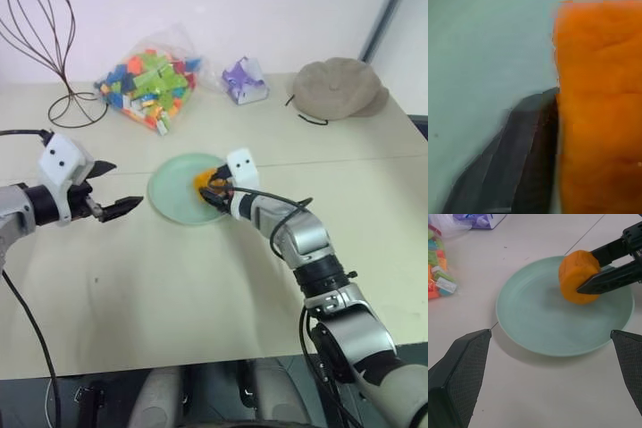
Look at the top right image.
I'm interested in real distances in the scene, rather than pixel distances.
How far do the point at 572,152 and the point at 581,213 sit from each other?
1.4 cm

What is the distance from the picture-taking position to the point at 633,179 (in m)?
0.074

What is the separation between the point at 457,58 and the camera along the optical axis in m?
0.179

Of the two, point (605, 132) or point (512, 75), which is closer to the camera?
point (605, 132)

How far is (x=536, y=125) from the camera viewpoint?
3.06 inches

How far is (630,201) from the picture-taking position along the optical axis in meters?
0.077

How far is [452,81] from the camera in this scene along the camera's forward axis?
0.564ft

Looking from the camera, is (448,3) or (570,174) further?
(448,3)

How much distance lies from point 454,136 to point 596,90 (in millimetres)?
92

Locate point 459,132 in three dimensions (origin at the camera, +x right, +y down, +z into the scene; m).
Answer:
(-0.029, 0.010, 0.157)

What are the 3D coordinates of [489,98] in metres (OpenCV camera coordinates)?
(-0.018, -0.004, 0.163)

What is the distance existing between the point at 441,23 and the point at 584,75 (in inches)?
4.89

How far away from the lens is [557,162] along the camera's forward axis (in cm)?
9.0

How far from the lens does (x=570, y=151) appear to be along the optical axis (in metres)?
0.079

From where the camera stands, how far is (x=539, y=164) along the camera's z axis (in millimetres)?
76

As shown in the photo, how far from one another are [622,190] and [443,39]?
0.435 ft

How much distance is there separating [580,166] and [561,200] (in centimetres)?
1.0

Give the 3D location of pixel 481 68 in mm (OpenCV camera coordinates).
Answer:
(-23, -17, 173)

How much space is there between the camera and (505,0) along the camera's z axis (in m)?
0.189
